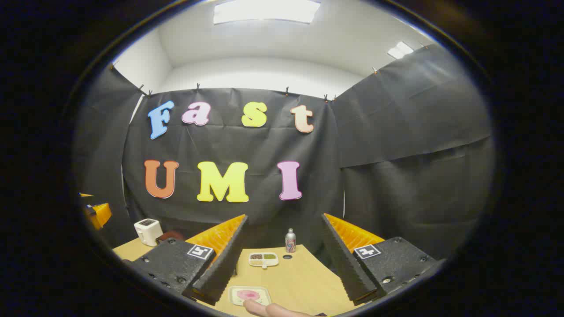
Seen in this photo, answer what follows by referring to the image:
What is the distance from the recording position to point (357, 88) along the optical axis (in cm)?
87.1

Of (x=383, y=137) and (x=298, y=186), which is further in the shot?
(x=298, y=186)

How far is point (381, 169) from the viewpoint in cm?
72.6

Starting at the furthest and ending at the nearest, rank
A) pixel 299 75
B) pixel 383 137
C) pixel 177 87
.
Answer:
pixel 299 75
pixel 177 87
pixel 383 137

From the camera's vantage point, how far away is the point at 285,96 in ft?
3.716

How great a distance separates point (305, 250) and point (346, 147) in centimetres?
90.5

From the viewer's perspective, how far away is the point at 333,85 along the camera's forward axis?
4.517 ft

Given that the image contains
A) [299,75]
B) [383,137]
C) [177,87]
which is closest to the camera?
[383,137]

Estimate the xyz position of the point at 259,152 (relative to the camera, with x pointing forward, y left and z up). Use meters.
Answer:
(0.983, 0.163, 0.072)

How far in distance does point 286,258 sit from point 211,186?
2.271ft

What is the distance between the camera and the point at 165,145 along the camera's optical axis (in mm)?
769

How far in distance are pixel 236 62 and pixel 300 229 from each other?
1.843 meters

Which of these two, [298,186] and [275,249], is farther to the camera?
[298,186]

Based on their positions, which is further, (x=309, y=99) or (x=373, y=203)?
(x=309, y=99)

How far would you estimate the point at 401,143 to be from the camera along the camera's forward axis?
1.908 feet

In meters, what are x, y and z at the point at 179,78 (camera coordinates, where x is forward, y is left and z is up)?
(0.881, 1.028, 0.939)

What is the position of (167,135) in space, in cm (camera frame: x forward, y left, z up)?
(78.1, 85.3, 21.7)

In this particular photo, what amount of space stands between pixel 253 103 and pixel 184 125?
1.881 ft

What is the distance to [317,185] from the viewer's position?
104.7 cm

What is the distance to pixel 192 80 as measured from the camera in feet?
3.000

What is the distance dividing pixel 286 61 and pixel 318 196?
1.632 m

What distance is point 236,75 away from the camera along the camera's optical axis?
3.427ft

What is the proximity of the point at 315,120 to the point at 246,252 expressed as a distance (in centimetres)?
123.0
